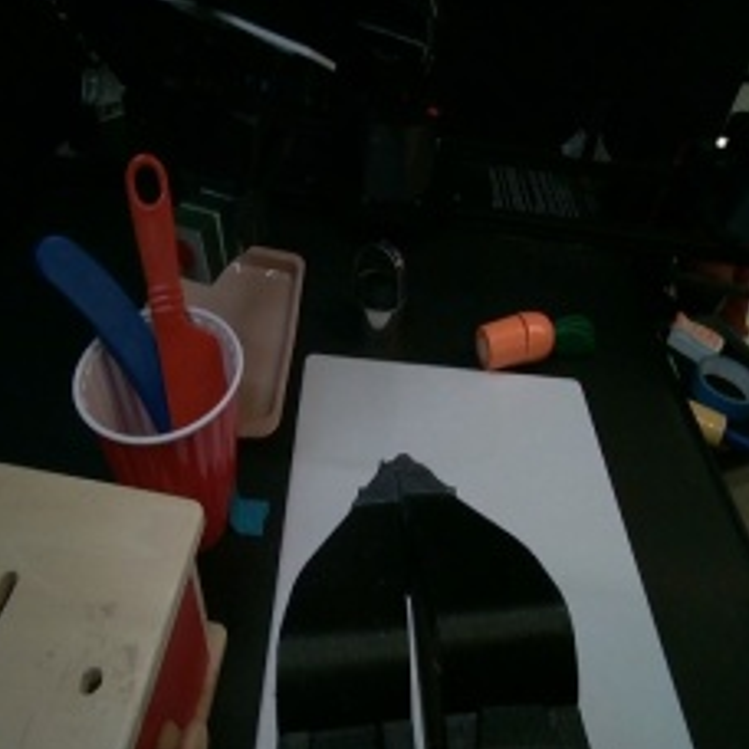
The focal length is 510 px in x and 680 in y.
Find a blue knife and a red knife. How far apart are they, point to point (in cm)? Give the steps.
Blue knife: at (96, 310), depth ≈ 30.8 cm
Red knife: at (156, 261), depth ≈ 30.8 cm
Gap in the image plane ≈ 4.3 cm
Depth gap = 30.8 - 30.8 = 0.0 cm
Straight-line distance = √(gap in the image plane² + depth gap²) = √(4.3² + 0.0²) = 4.3 cm
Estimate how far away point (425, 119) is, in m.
0.620
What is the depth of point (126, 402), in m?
0.352
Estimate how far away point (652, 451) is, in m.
0.460
